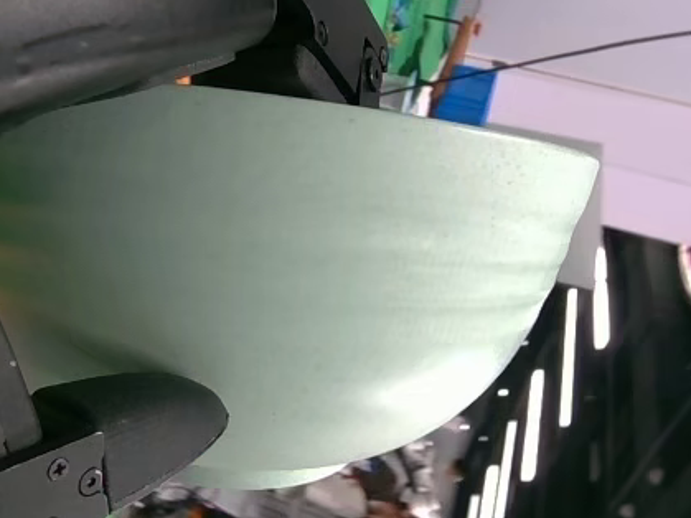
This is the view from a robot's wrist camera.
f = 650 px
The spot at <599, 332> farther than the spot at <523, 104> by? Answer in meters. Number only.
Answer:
3.38
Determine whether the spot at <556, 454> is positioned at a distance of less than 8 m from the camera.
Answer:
yes
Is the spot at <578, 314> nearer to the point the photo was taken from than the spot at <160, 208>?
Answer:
no
